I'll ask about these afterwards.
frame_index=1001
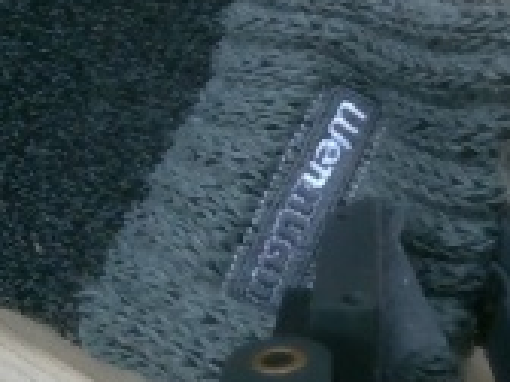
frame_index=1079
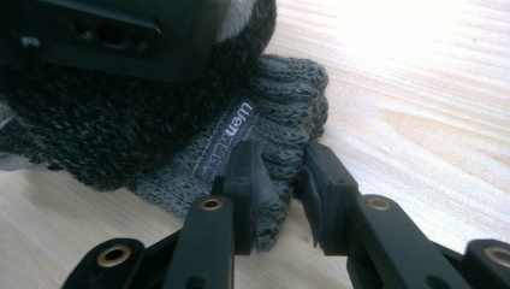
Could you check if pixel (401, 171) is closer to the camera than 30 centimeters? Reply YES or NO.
YES

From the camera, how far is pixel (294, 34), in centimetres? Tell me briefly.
From the lens, pixel (294, 34) is about 16.5 centimeters away.

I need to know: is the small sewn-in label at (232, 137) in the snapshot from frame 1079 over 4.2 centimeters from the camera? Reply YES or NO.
YES

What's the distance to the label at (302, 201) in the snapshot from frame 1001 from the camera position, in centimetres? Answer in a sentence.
The z-distance from the camera to the label at (302, 201) in the snapshot from frame 1001 is 9.9 centimeters.

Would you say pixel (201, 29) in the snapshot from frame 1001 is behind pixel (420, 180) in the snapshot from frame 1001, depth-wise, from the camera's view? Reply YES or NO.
YES

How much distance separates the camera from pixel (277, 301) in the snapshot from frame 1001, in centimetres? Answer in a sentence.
Measured from the camera, pixel (277, 301) in the snapshot from frame 1001 is 9.7 centimeters away.

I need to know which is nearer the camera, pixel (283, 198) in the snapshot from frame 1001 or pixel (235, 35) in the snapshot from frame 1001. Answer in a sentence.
Out of pixel (283, 198) in the snapshot from frame 1001 and pixel (235, 35) in the snapshot from frame 1001, closest to the camera is pixel (283, 198) in the snapshot from frame 1001.

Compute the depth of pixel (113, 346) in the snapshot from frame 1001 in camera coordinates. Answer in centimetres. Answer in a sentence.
The range from the camera to pixel (113, 346) in the snapshot from frame 1001 is 10.5 centimeters.

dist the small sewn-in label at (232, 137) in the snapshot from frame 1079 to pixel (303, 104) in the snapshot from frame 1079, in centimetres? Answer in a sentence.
The small sewn-in label at (232, 137) in the snapshot from frame 1079 and pixel (303, 104) in the snapshot from frame 1079 are 3.0 centimeters apart.

